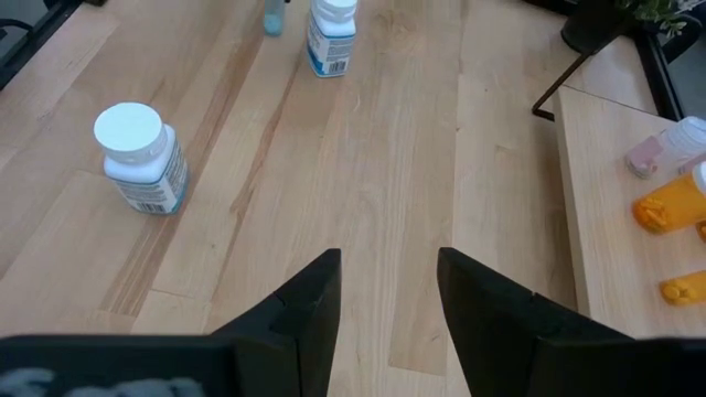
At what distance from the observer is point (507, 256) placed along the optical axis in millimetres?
340

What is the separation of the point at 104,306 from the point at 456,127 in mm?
365

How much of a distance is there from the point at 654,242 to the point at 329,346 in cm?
37.5

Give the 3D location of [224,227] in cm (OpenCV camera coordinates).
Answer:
(-10.7, 2.3, 29.4)

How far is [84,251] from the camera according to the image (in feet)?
0.86

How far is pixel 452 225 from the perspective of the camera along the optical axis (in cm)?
34.2

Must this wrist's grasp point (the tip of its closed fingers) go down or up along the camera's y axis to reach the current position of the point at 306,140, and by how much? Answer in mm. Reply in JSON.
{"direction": "up", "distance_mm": 77}

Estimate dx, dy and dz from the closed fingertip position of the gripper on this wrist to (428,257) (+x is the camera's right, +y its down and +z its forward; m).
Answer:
(0.057, 0.034, 0.212)

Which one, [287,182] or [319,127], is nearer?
[287,182]

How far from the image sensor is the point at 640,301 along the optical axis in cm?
29.4

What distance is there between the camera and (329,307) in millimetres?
82

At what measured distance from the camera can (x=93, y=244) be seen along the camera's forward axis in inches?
10.49

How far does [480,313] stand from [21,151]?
14.54 inches

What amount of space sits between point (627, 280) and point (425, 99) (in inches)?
10.34

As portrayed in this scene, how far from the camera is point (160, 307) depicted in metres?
0.26

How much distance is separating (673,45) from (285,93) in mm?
651

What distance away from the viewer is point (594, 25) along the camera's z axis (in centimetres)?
48.0

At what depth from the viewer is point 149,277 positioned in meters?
0.27

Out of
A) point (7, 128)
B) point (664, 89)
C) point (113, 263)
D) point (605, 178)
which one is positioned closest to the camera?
point (113, 263)

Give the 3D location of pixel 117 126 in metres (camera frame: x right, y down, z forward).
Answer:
(-0.151, -0.047, 0.225)

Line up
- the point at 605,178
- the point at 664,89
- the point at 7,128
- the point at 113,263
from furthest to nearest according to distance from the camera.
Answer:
the point at 664,89
the point at 605,178
the point at 7,128
the point at 113,263

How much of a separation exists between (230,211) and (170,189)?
1.99 inches

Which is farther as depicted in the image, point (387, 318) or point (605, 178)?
point (605, 178)

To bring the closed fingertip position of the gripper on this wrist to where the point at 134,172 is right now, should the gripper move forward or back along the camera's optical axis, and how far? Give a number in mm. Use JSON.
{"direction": "forward", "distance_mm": 126}

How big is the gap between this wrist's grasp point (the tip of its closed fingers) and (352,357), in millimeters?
190

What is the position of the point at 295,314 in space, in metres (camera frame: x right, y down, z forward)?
(-0.011, 0.021, 0.064)
